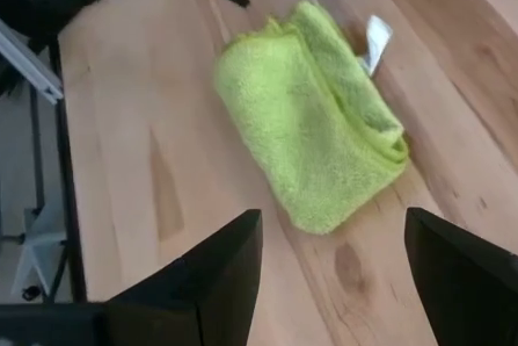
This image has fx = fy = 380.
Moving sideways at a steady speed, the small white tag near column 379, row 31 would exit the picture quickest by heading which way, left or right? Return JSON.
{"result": "right"}
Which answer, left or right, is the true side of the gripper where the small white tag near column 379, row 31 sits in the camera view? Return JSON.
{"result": "right"}
